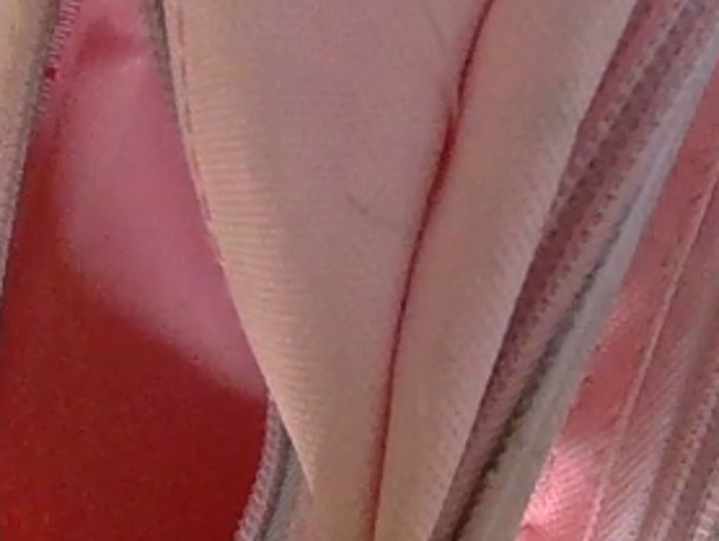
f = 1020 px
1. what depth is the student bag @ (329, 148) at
8.7 centimeters
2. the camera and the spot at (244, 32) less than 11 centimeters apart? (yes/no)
Yes
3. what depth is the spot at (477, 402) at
8.2 centimeters
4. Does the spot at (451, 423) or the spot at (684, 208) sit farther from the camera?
The spot at (684, 208)
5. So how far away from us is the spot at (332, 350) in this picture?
8.7 centimeters
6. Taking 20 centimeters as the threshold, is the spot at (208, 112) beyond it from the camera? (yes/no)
No
